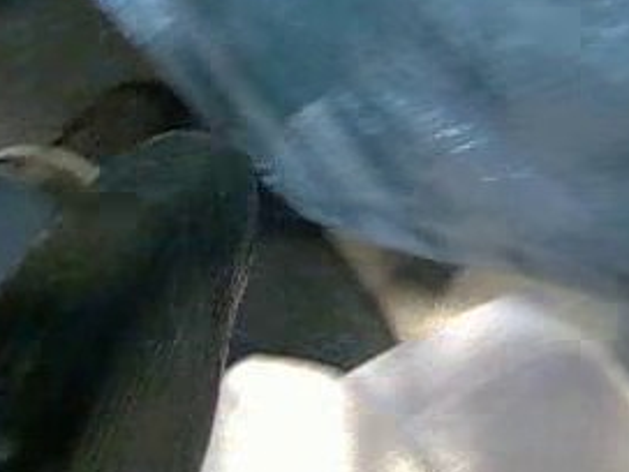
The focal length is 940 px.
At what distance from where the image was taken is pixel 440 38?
155 millimetres

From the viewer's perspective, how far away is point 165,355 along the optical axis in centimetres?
7.5

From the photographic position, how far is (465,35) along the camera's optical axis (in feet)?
0.48

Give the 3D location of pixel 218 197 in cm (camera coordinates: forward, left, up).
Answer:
(9.0, 0.9, 0.4)

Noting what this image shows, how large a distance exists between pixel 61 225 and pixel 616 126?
0.277ft

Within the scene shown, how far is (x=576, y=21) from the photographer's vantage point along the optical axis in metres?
0.12

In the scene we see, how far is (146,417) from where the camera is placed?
0.07m

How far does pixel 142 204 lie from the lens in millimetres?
80

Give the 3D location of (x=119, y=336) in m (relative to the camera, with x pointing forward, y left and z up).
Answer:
(0.068, 0.013, -0.007)

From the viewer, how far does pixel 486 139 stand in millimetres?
176

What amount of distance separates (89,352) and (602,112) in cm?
9.1

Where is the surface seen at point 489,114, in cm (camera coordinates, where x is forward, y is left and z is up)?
(16.5, -3.1, 2.2)

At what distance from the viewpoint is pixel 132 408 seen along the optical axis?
0.228 ft

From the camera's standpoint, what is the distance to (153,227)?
78 millimetres
